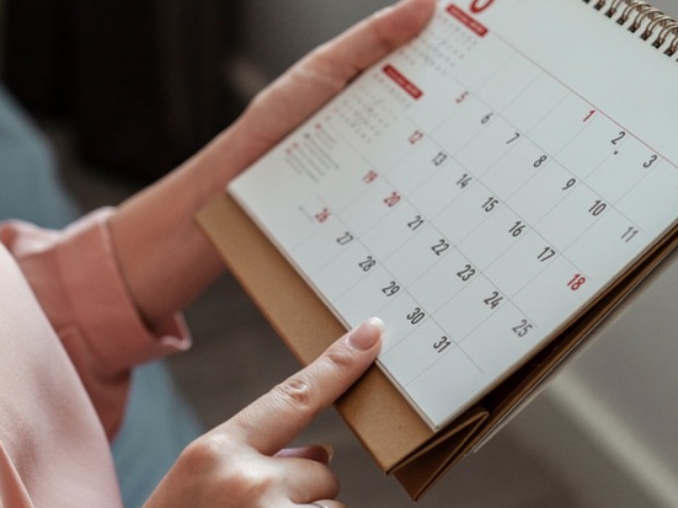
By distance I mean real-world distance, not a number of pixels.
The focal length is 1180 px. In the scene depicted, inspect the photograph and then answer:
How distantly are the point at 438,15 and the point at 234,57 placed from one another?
3.60ft

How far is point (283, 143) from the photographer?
0.76 metres

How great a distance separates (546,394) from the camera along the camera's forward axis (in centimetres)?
139

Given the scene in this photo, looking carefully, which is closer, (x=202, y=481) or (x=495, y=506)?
(x=202, y=481)

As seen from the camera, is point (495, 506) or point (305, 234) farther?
point (495, 506)

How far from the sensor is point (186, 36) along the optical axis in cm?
170

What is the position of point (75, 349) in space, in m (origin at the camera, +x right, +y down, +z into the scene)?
(-0.19, 0.07, 0.83)

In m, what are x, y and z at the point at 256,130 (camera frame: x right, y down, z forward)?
(-0.05, -0.08, 0.79)

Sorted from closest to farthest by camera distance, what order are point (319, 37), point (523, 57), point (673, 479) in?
point (523, 57), point (673, 479), point (319, 37)

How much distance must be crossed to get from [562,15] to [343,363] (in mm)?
237

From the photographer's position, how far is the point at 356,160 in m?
0.72

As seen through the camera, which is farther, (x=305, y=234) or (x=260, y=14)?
(x=260, y=14)

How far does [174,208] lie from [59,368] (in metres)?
0.16

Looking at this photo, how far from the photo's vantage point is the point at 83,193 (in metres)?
1.85

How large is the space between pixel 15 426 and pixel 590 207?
1.06ft

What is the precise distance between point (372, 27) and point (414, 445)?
0.29m

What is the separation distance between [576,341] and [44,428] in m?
0.30

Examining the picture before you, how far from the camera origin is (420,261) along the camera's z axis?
2.14ft

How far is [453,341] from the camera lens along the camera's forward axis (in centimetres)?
61

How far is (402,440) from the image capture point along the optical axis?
60 centimetres

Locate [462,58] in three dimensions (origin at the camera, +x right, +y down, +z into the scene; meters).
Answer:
(0.07, -0.11, 0.72)

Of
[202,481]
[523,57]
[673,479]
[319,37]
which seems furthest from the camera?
[319,37]

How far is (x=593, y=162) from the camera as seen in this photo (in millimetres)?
635
